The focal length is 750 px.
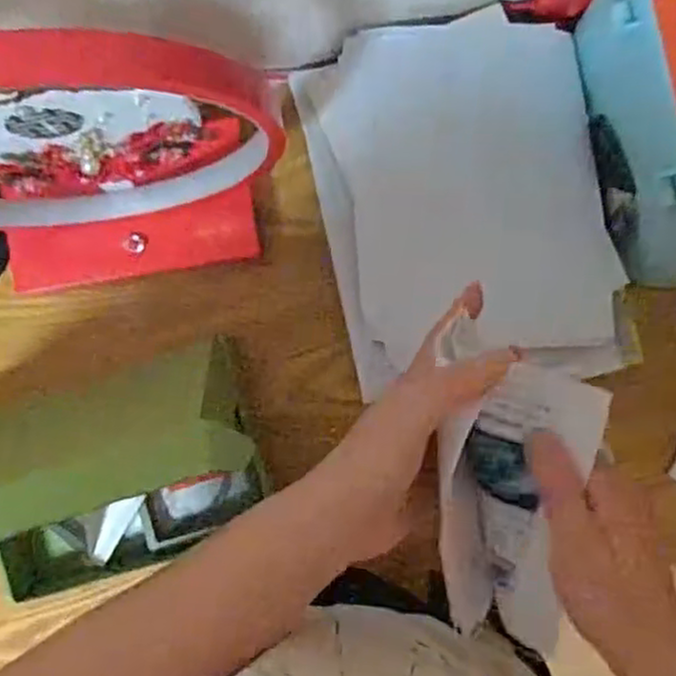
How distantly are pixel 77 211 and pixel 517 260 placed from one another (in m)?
0.31

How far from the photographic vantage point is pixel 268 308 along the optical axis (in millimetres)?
557

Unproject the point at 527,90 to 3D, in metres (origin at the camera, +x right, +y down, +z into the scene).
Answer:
(0.130, -0.170, 0.524)

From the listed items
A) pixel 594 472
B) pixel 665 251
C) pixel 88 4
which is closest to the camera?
pixel 594 472

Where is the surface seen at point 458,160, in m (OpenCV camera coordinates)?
(0.083, -0.124, 0.529)

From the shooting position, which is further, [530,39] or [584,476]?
[530,39]

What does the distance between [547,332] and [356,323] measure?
132 millimetres

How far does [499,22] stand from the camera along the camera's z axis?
51.8 centimetres

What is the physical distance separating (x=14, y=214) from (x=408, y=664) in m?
0.38

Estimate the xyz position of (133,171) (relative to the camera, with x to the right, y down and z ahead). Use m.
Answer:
(-0.131, -0.107, 0.472)

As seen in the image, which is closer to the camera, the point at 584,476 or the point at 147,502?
the point at 584,476

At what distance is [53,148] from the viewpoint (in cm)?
42.5

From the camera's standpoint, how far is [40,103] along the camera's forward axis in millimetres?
361

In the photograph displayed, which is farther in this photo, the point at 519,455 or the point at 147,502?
the point at 147,502

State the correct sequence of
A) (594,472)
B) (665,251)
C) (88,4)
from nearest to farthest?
(594,472), (88,4), (665,251)

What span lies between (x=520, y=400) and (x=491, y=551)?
0.09 metres

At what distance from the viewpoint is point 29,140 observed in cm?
41.2

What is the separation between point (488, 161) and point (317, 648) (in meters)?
0.34

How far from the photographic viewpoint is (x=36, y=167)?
1.441 feet

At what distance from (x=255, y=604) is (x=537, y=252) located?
30.8 cm

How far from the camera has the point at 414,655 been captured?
39.0cm

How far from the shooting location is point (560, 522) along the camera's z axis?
351 millimetres

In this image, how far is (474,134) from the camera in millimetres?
528
